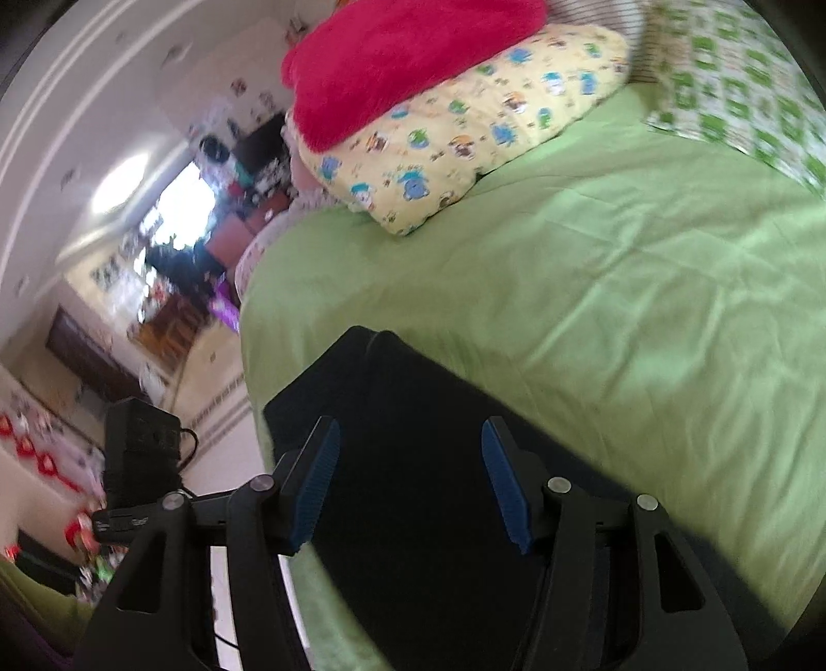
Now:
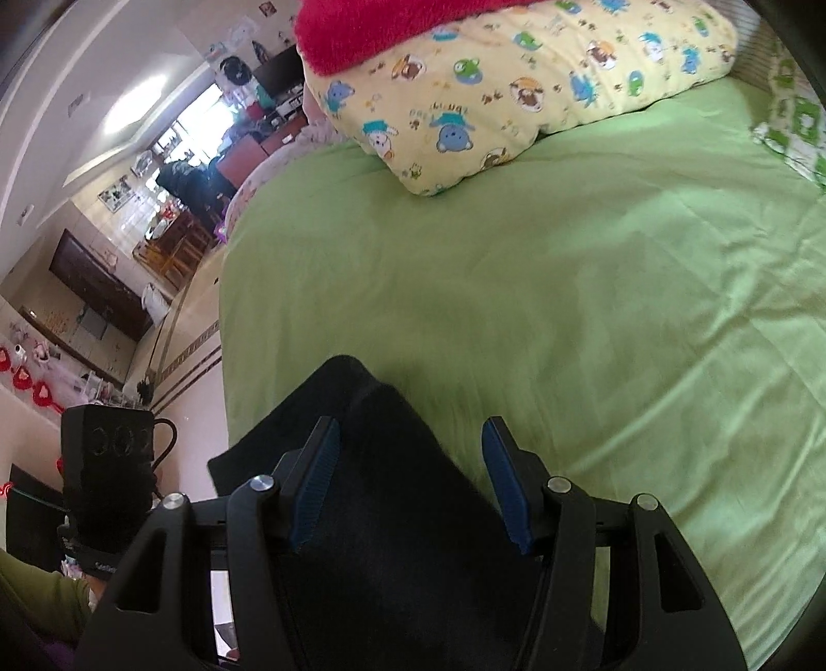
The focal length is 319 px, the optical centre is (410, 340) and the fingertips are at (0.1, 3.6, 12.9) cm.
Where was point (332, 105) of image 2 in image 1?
[327, 175]
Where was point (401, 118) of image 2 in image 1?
[377, 180]
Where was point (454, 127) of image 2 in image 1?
[414, 181]
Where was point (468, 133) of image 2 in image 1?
[424, 184]
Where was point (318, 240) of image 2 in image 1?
[325, 279]
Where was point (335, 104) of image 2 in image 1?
[329, 174]
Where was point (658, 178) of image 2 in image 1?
[565, 182]
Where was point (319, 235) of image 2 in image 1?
[324, 275]
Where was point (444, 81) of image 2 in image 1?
[403, 148]
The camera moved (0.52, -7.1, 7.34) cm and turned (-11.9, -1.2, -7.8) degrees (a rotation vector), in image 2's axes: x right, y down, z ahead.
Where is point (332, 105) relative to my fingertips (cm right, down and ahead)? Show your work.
Match in image 1: (327, 175)
Lens distortion: too large to triangulate
Depth ~ 21.6 cm
Right of the camera ~ -6.8 cm
Down from the camera ~ -20.6 cm
Offset = (right, down, depth) - fingertips = (-6.8, -20.6, 21.6) - (0.1, 3.6, 12.9) = (-6.9, -24.2, 8.7) cm
If I closed now, would that point be between the fingertips? no
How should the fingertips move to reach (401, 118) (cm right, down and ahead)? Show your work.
Match in image 1: (377, 180)
Lens distortion: too large to triangulate
Depth ~ 20.3 cm
Right of the camera ~ -0.7 cm
Down from the camera ~ -17.2 cm
Offset = (right, down, depth) - fingertips = (-0.7, -17.2, 20.3) - (0.1, 3.6, 12.9) = (-0.8, -20.8, 7.4) cm
If I closed now, would that point be between the fingertips? no
